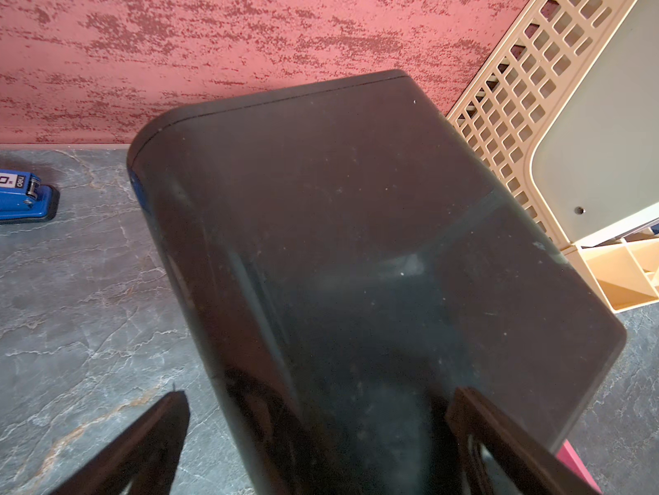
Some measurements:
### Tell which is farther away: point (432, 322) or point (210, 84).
Point (210, 84).

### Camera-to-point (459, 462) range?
9.6 cm.

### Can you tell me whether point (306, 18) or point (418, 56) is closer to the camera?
Point (306, 18).

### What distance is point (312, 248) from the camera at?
11.6 cm.

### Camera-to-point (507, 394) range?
11.1 cm.

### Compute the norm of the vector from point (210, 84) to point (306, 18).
12.2 cm.

